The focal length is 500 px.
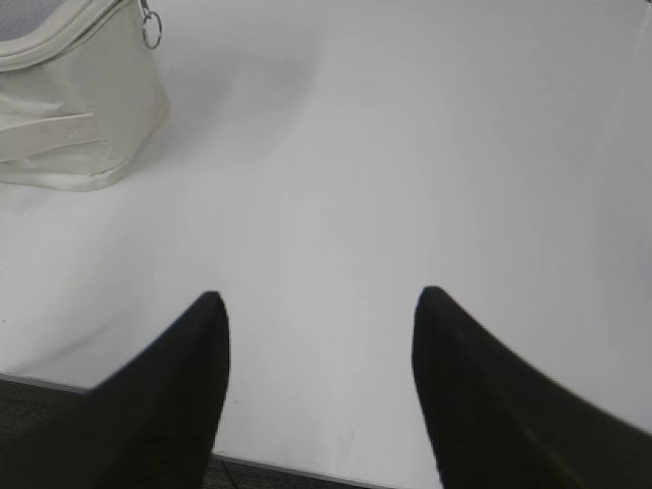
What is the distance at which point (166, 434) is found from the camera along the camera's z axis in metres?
0.077

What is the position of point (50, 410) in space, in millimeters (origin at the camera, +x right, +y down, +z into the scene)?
(-175, 116, 317)

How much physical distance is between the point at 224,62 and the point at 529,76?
32.2 cm

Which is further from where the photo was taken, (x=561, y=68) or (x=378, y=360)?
(x=561, y=68)

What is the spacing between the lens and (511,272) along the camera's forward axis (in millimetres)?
370

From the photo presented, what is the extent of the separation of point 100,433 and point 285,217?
0.344 m

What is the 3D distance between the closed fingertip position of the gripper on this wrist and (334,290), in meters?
0.245

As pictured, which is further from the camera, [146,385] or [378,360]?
[378,360]

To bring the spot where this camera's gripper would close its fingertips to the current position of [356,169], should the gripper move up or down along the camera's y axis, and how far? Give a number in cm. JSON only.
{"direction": "up", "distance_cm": 7.5}

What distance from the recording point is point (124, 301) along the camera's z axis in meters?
0.364

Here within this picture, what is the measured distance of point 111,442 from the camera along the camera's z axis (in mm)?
64

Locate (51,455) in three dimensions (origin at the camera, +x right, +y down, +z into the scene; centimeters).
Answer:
(-3.4, 2.8, 6.2)

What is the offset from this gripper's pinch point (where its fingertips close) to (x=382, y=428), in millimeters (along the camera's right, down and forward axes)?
(34, 97, 182)

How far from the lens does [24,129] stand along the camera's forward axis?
0.368 m

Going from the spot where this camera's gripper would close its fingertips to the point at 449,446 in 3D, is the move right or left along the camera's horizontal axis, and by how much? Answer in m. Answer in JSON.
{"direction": "right", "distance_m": 0.024}

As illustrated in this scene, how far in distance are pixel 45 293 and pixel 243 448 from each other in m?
0.192

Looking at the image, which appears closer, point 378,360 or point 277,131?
point 378,360

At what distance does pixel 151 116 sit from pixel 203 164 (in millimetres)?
67

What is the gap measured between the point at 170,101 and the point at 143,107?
0.071 m

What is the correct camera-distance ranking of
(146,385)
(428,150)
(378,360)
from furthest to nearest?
1. (428,150)
2. (378,360)
3. (146,385)

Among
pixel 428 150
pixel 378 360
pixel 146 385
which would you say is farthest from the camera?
pixel 428 150

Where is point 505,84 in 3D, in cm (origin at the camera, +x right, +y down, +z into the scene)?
(18.0, -14.4, 51.0)

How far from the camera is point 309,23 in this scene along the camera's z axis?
0.593 meters

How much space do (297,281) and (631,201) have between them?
27.8 centimetres

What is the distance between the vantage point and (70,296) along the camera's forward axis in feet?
1.206

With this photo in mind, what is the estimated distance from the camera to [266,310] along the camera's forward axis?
1.168ft

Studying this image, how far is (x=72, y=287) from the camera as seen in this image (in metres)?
0.373
